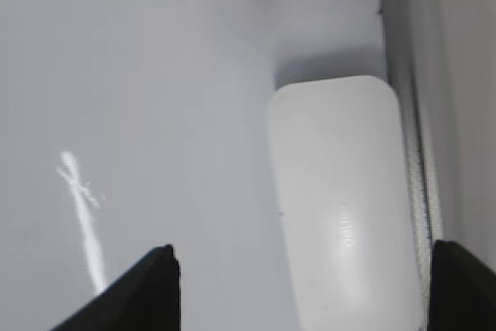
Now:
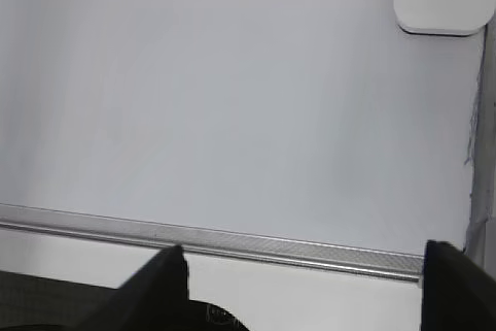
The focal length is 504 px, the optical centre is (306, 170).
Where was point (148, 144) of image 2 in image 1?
out of view
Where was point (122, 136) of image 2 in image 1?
out of view
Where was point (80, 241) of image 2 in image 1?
out of view
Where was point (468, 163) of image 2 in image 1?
out of view
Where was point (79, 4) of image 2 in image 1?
out of view
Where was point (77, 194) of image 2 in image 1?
out of view
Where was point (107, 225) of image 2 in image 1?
out of view
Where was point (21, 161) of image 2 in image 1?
out of view
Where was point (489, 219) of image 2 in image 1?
out of view
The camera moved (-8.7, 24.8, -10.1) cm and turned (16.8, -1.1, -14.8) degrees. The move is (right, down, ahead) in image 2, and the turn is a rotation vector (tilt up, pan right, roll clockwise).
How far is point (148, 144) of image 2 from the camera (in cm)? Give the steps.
Same point in image 1: out of view, so can't triangulate
Depth ≈ 37.4 cm
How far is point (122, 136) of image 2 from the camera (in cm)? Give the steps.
Same point in image 1: out of view, so can't triangulate
Depth ≈ 37.9 cm
